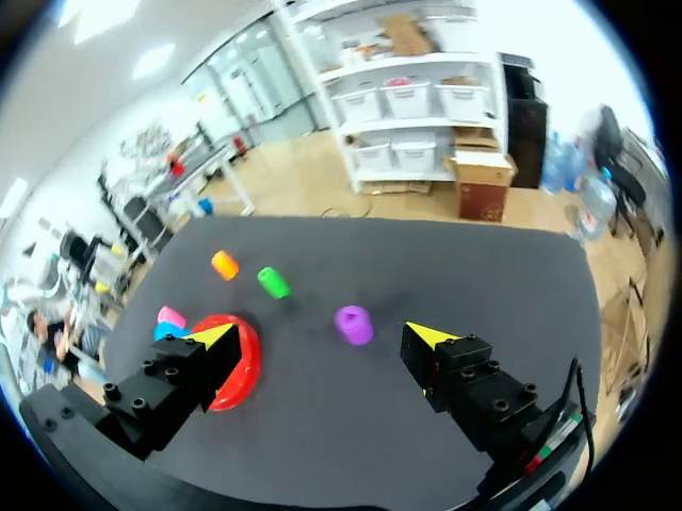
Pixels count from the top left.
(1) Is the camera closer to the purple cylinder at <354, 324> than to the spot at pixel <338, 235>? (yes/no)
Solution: yes
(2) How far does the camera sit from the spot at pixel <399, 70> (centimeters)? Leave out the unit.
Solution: 118.5
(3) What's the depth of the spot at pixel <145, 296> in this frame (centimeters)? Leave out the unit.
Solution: 53.4
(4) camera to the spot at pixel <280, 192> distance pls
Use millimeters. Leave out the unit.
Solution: 2371
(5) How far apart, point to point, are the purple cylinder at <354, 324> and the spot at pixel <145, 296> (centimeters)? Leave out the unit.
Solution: 68.6
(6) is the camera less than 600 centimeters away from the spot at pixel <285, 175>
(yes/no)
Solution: yes
